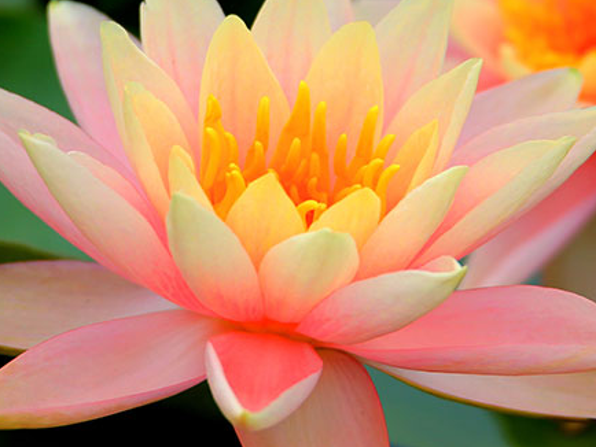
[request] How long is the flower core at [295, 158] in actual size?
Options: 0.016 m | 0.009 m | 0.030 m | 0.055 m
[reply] 0.030 m
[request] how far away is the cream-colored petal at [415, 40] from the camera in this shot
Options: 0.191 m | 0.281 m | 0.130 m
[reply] 0.281 m
